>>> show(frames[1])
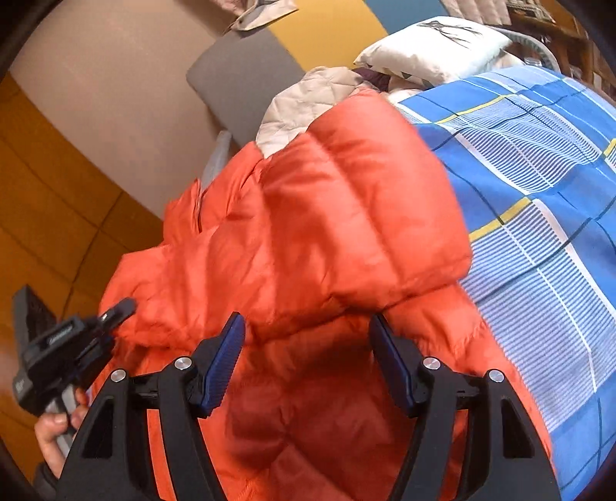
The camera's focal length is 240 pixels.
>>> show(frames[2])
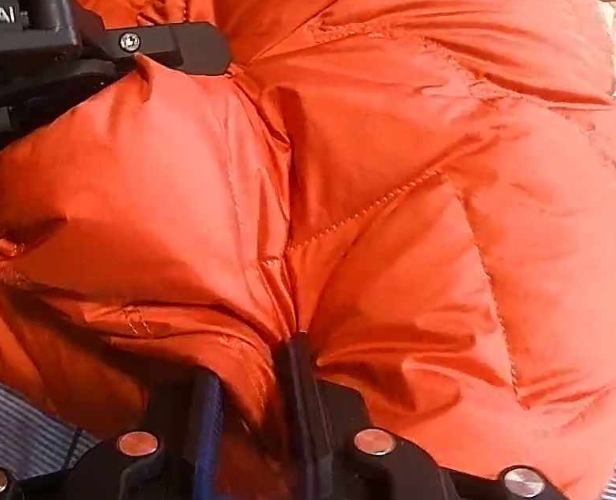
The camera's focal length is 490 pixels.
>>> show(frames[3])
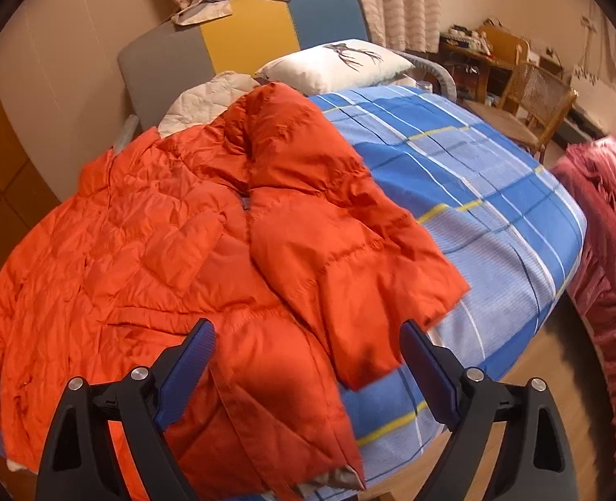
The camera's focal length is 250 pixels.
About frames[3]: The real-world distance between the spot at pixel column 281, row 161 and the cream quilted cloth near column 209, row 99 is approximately 78.4 centimetres.
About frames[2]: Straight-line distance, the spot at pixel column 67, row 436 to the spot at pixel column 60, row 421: 0.9 centimetres.
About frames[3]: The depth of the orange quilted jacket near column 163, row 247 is 22.4 centimetres.
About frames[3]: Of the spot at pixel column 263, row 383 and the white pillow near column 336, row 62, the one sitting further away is the white pillow near column 336, row 62.
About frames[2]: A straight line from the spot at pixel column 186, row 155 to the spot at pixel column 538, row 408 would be 10.5 centimetres long.
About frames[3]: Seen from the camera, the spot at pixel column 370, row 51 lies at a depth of 73.8 centimetres.
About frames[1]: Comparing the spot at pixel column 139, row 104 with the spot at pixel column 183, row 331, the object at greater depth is the spot at pixel column 139, row 104.
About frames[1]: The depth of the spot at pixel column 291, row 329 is 13.9 centimetres.
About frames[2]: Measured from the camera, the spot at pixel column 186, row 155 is 11.0 centimetres away.
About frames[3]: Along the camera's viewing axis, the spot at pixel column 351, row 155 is 21.1 centimetres out.
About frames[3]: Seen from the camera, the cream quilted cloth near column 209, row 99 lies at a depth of 75.0 centimetres.
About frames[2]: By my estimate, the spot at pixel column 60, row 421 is 19.2 centimetres from the camera.
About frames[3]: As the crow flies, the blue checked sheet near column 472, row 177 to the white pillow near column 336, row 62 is 68.2 centimetres.
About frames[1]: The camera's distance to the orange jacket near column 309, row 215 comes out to 13.7 centimetres.
